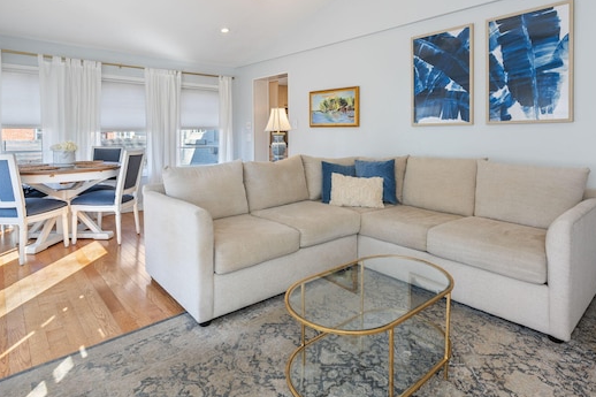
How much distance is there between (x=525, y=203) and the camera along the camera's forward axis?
8.43 ft

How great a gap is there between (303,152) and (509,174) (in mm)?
2937

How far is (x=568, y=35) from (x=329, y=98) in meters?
2.58

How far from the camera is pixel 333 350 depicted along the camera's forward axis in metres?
1.91

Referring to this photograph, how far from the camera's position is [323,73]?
4.71 metres

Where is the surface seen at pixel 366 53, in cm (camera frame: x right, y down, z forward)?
(80, -170, 415)

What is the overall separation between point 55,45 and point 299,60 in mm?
3179

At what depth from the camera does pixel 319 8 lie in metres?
4.53

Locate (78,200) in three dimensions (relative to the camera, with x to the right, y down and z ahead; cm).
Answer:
(-236, 2, 386)

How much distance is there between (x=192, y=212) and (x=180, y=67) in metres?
4.46

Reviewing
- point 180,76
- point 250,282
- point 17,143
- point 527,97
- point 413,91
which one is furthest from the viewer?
point 180,76

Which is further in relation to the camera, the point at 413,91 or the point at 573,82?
the point at 413,91

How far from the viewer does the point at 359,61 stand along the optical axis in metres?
4.24

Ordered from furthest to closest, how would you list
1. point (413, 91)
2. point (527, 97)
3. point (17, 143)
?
1. point (17, 143)
2. point (413, 91)
3. point (527, 97)

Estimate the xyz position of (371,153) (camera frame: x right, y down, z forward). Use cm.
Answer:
(87, -54, 426)

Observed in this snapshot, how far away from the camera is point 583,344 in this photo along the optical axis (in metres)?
1.98

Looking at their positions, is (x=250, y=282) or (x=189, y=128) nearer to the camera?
(x=250, y=282)

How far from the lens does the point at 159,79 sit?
544 cm

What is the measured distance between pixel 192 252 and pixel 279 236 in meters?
0.58

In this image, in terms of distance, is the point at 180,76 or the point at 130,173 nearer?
the point at 130,173

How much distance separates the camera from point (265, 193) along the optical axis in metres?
3.16

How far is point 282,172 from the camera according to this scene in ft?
10.9

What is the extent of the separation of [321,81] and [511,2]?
2.32 m
